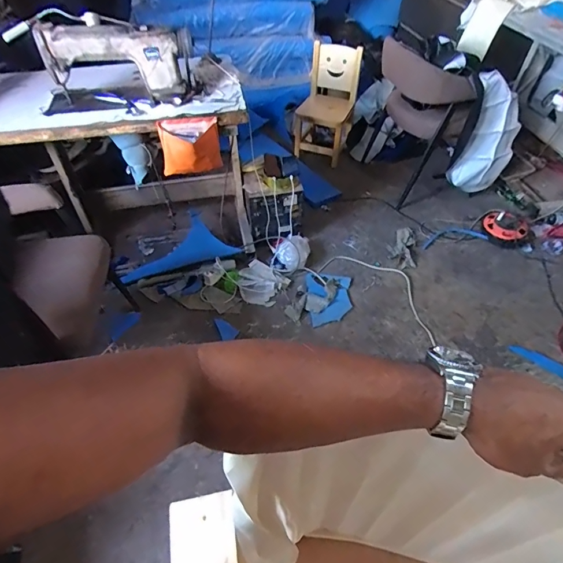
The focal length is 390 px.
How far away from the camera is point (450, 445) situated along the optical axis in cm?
37.7

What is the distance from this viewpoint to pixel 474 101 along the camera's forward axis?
6.054ft

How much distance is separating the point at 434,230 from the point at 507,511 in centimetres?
187.6

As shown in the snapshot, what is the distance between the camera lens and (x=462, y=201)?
230.1cm

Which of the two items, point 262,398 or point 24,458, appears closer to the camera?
point 24,458

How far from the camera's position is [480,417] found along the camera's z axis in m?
0.285

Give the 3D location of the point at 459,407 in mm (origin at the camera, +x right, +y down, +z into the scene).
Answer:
(130, 92, 285)

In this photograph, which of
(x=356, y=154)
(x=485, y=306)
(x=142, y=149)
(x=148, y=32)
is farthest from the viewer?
(x=356, y=154)

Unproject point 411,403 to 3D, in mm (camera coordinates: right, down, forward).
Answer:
(96, 90, 287)

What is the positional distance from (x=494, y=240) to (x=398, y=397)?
209.9 cm

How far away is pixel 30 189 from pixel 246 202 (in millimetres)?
945

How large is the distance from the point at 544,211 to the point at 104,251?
224.6 cm

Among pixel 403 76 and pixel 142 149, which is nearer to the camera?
pixel 142 149

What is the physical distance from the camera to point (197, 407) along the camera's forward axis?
28.0 cm

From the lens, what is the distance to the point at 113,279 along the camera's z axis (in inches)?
70.09

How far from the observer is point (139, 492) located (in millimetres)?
1236

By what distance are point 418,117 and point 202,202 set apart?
1212 millimetres

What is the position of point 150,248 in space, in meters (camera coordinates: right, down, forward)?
(-0.652, -0.164, 1.933)

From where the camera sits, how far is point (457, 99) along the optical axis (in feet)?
6.025

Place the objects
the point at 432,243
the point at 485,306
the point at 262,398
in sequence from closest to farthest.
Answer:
1. the point at 262,398
2. the point at 485,306
3. the point at 432,243

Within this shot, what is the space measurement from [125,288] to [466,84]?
70.81 inches

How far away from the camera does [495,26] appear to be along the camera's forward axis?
2.253m

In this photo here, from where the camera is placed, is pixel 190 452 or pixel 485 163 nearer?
pixel 190 452
